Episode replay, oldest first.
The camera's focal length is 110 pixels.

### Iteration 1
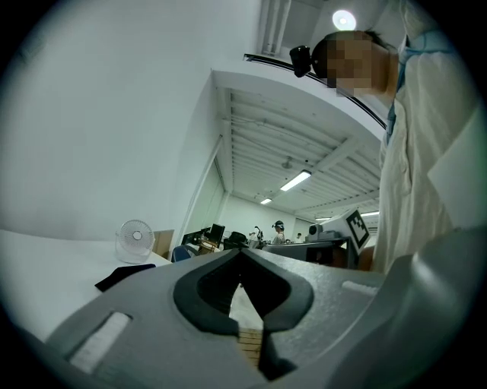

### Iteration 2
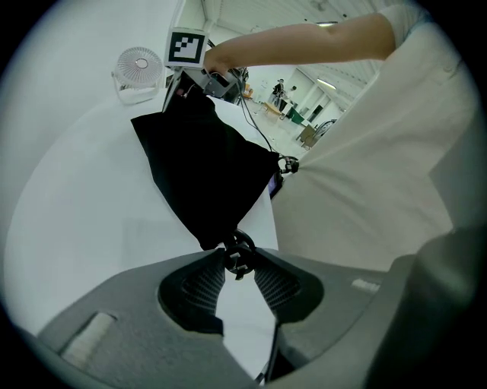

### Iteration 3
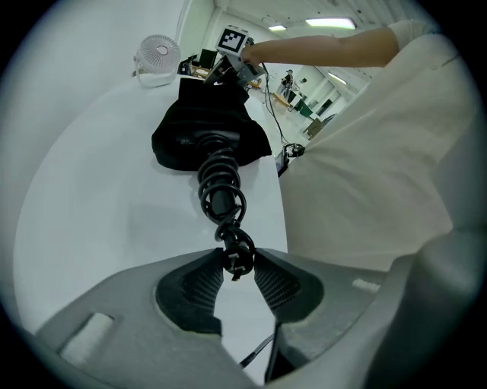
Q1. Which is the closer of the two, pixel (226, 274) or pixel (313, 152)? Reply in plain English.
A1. pixel (226, 274)

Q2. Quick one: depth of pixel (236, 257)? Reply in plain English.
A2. 0.10 m from the camera.

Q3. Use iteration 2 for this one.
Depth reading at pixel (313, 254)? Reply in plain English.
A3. Around 0.18 m.

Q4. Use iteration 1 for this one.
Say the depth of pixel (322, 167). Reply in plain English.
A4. 1.95 m.

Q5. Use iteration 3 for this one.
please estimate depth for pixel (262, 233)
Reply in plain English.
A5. Estimated at 0.19 m.

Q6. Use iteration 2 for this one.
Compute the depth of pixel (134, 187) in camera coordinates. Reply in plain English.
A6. Pixel (134, 187) sits about 0.14 m away.

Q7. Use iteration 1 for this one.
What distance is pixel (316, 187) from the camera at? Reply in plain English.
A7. It's 3.14 m away.

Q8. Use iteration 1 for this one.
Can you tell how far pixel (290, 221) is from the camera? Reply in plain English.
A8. The camera is 4.76 m from pixel (290, 221).

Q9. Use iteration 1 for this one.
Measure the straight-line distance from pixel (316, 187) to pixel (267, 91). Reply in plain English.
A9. I get 3.09 m.

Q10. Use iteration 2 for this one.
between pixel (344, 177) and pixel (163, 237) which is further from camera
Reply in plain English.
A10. My answer is pixel (344, 177).

